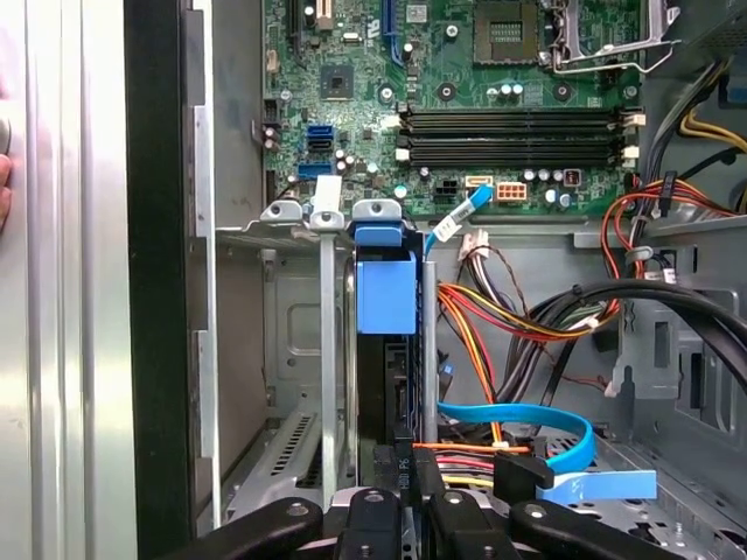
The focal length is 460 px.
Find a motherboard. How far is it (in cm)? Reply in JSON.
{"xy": [421, 99], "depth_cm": 29.9}
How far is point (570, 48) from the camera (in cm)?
28.9
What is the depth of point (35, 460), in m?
0.337
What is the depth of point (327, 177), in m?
0.250
